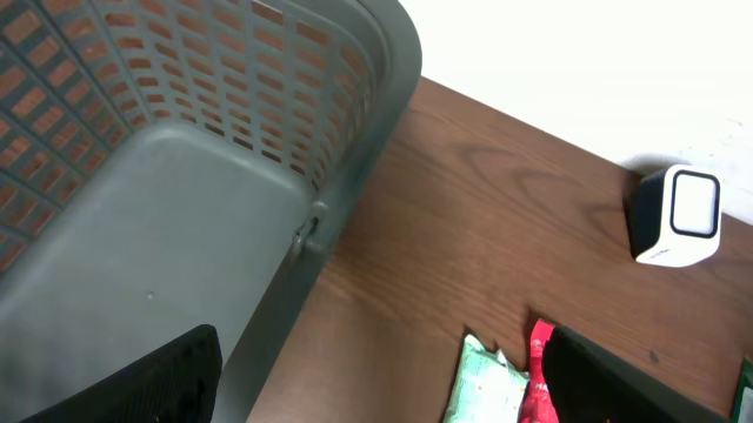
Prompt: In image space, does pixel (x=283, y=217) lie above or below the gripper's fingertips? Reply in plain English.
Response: Pixel (x=283, y=217) appears above the gripper's fingertips in the picture.

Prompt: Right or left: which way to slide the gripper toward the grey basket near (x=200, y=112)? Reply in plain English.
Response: Left, that's it.

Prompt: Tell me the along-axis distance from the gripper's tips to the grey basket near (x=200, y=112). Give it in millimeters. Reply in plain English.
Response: Roughly 364 mm.

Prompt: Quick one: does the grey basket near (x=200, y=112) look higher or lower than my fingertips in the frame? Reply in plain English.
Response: The grey basket near (x=200, y=112) is higher in the frame.

